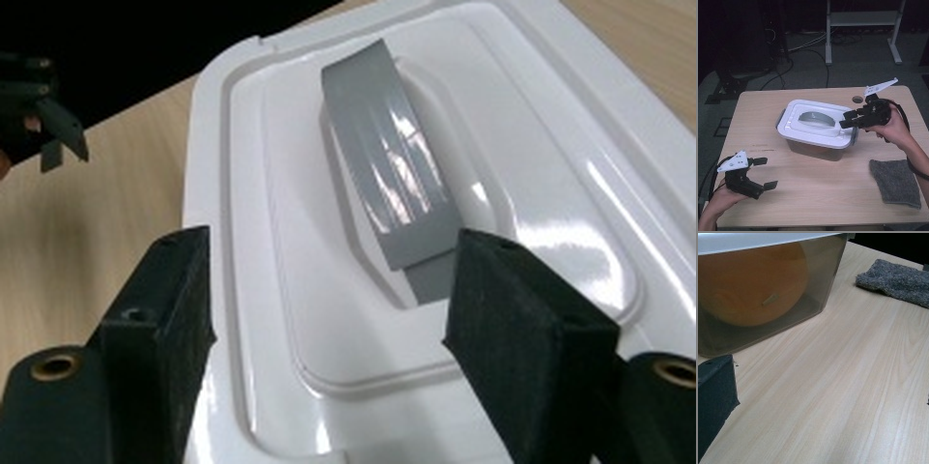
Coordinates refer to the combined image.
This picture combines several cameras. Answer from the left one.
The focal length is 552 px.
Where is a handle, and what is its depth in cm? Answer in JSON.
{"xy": [389, 163], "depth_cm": 17.6}
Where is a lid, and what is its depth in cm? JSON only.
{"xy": [553, 153], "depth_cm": 19.2}
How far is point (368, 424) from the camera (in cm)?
14.5
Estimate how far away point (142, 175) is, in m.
0.468
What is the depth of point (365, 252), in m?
0.182
